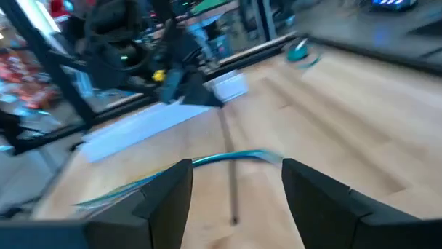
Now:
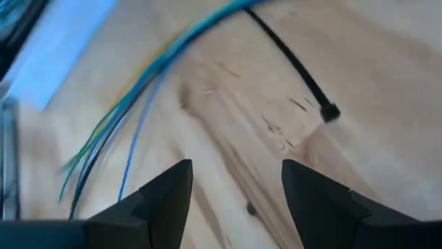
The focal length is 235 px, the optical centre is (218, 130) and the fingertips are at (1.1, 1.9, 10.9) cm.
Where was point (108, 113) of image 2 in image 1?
[129, 183]
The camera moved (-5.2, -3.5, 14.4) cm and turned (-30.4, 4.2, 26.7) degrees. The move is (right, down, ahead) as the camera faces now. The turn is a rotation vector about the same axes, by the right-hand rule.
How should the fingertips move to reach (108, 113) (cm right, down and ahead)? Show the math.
In image 1: (129, 183)
Lens distortion: small
Without the rotation = (129, 183) rotated by (30.4, -4.2, -26.7) degrees = (116, 99)
Disparity in y = 99 - 113 = -14 px
Pixels from centre = 99 - 130 = -31 px
Depth = (focal length · move down - pixels from centre · move ahead) / disparity = (235 · (-3.5) - (-31) · 14.4) / (-14) = (-822.5 - (-446.4)) / (-14) = -376.1 / (-14) = 26.9 cm
Right of the camera = (x - centre x) · depth / focal length = (108 - 218) · 26.9 / 235 = -12.6 cm
Down from the camera = (y - centre y) · depth / focal length = (113 - 130) · 26.9 / 235 = -1.9 cm
From the fingertips = (right, down, depth) - fingertips = (-12.6, -1.9, 26.9) - (1.1, 1.9, 10.9) = (-13.7, -3.8, 16.0) cm
Between the fingers? no
